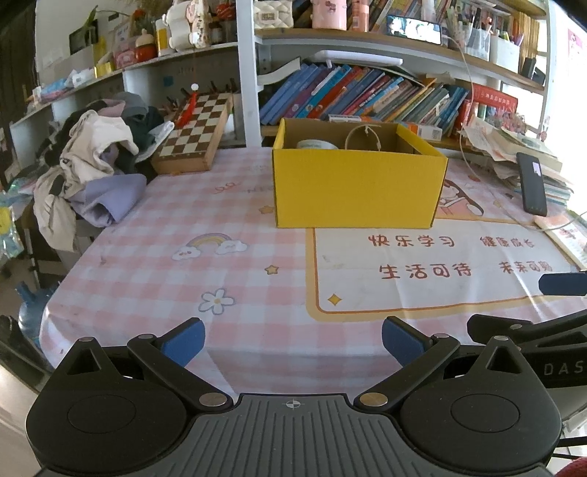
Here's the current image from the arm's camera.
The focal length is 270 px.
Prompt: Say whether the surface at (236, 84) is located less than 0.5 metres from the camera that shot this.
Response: no

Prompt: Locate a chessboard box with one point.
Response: (194, 136)

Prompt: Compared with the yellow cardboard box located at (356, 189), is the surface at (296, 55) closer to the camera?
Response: no

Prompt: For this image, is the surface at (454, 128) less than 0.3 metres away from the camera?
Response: no

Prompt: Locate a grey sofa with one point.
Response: I can't answer that: there isn't a grey sofa in the photo.

